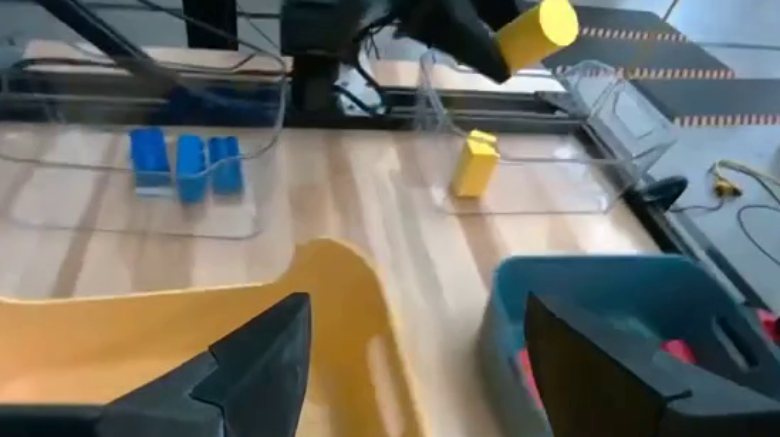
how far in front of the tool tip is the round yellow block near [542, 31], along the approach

191mm

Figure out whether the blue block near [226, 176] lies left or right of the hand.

left

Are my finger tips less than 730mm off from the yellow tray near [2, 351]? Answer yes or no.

yes

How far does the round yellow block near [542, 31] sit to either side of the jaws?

87mm right

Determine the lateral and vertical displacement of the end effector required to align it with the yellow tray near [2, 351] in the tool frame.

246mm left, then 115mm down

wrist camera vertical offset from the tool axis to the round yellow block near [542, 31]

73mm up

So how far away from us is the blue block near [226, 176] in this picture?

458mm

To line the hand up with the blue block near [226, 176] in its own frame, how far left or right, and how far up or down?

153mm left, then 49mm down

